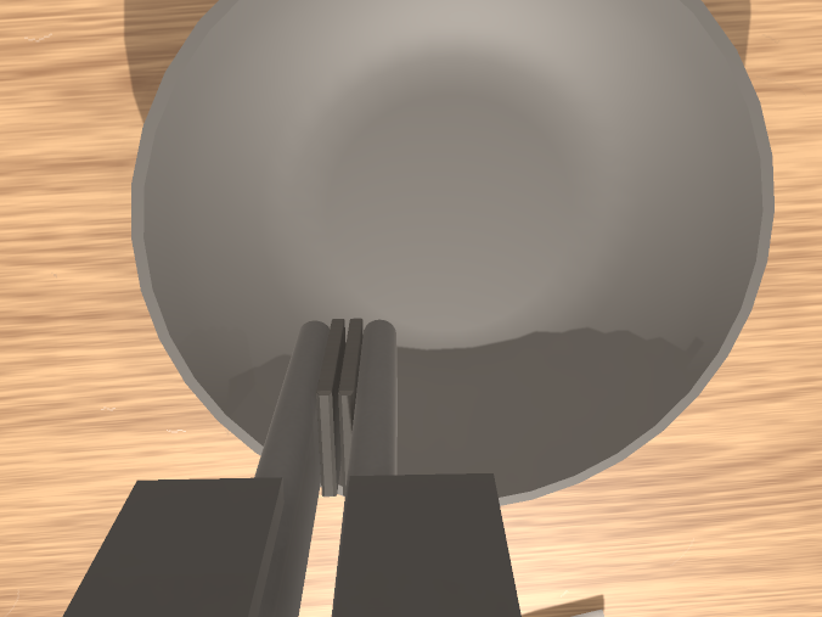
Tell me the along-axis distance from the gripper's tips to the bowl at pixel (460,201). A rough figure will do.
89mm.
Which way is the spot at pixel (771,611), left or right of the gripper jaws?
Right.
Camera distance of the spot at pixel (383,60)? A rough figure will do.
208mm.
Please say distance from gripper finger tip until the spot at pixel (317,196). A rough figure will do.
90mm.
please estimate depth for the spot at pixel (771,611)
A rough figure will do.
293mm.
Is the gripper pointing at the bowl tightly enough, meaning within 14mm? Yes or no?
No.
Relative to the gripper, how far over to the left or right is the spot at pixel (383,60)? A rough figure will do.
Right by 5mm.
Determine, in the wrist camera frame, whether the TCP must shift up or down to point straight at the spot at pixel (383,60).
Up.
